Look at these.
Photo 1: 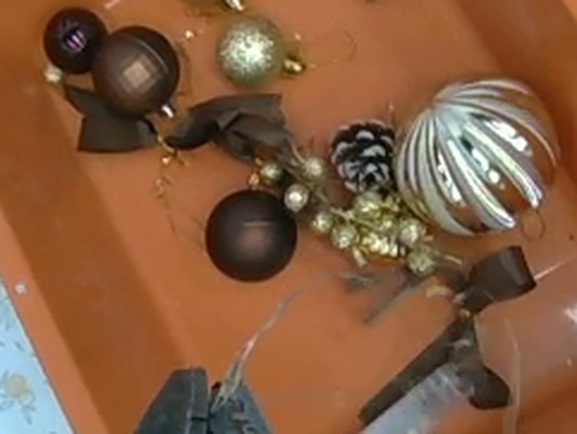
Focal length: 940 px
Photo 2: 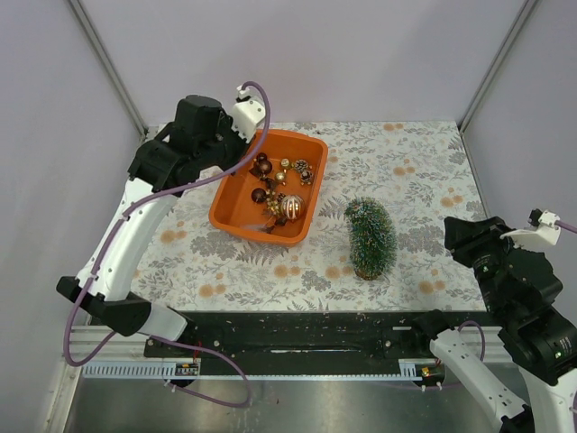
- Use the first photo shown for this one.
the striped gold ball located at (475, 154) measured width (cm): 7.0
